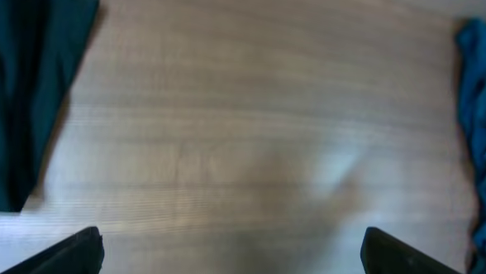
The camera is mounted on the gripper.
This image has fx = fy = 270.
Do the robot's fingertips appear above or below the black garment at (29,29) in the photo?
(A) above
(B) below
B
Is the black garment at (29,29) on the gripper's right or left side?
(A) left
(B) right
A
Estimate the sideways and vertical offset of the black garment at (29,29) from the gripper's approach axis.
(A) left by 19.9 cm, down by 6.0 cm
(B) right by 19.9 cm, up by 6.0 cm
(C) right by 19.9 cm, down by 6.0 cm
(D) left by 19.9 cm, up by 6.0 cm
D
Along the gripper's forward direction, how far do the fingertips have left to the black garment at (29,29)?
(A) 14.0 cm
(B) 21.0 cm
B
